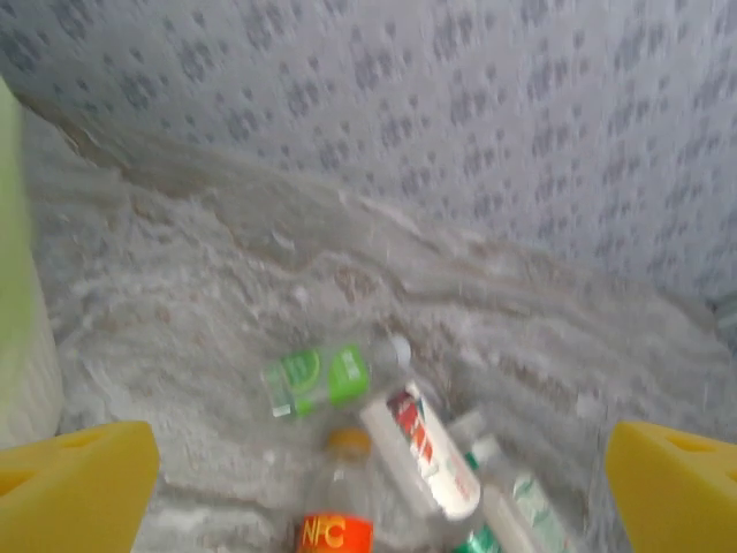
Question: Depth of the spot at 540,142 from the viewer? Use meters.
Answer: approximately 0.548 metres

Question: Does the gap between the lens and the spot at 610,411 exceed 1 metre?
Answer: no

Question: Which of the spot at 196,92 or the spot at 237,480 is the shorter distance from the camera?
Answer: the spot at 237,480

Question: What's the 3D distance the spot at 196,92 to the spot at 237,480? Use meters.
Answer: approximately 0.409 metres

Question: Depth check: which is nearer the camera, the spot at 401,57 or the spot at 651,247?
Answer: the spot at 401,57

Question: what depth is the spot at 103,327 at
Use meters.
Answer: approximately 0.401 metres

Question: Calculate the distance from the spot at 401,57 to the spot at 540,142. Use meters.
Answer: approximately 0.204 metres

